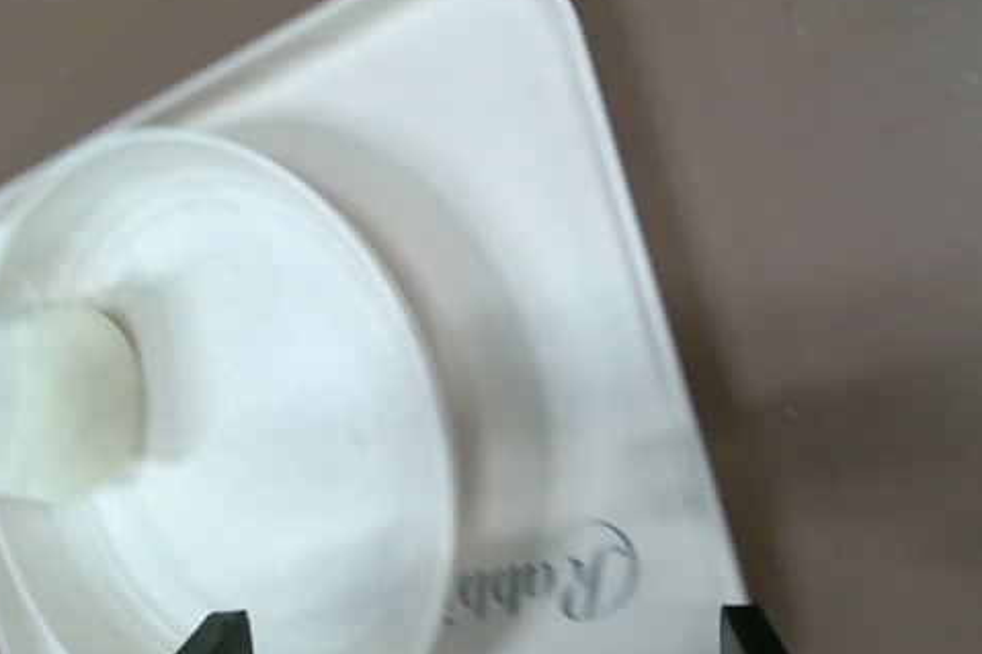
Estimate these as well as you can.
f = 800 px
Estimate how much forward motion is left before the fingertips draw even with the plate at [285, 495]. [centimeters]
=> About 9.4 centimeters
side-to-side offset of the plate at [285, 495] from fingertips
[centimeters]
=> Left by 7.1 centimeters
